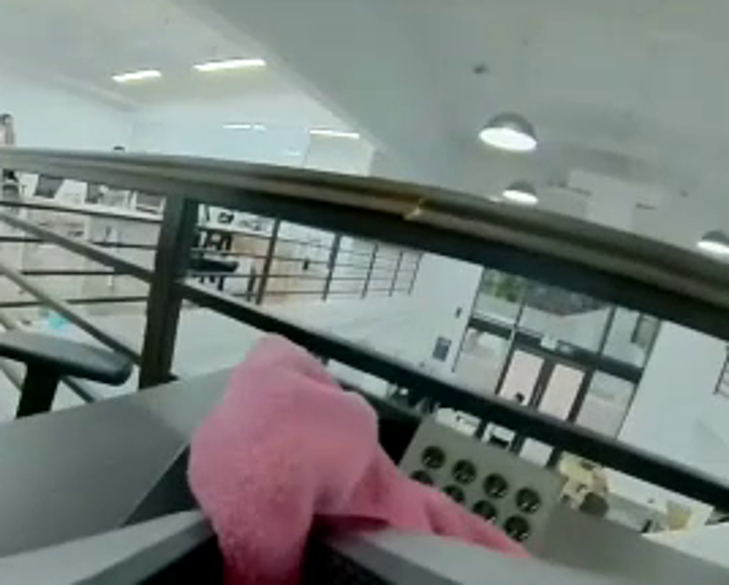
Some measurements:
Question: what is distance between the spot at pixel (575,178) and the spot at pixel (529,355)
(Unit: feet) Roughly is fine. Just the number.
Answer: 12

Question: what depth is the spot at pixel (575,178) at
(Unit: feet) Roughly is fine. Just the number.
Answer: 19

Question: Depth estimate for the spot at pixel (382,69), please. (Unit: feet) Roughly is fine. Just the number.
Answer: 13

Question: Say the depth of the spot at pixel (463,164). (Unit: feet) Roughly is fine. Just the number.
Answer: 22

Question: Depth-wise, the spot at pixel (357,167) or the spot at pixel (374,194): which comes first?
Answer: spot at pixel (374,194)

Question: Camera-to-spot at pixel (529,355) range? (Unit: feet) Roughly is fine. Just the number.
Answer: 27

